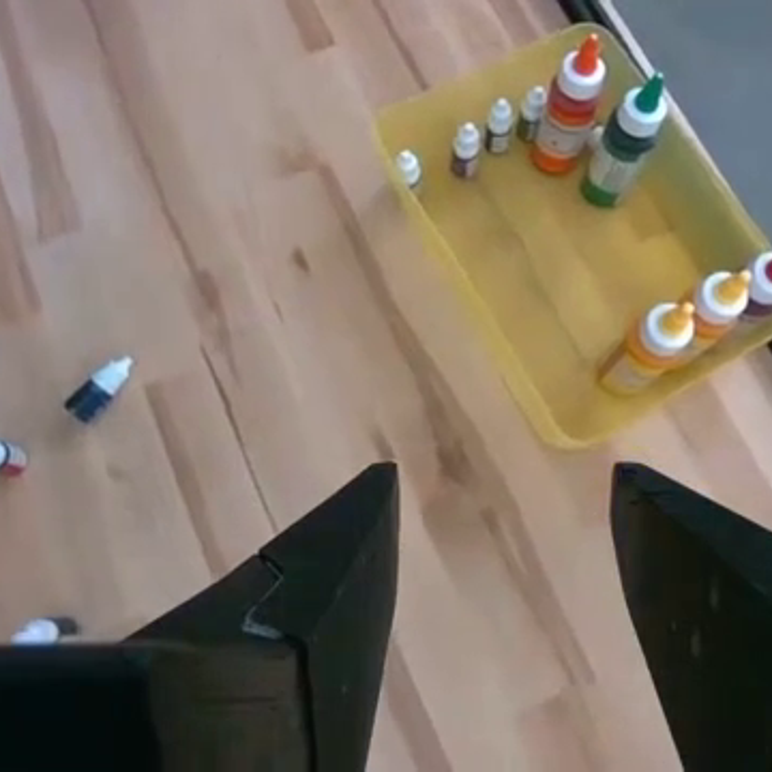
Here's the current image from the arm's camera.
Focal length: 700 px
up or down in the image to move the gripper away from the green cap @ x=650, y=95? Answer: Down.
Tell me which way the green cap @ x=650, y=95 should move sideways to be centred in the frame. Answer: Left.
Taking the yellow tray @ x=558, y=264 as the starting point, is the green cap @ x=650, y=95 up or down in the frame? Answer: Up.
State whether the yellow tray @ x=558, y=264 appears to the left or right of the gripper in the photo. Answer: Right.
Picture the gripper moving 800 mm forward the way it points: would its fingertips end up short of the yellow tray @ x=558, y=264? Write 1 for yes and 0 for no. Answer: 0
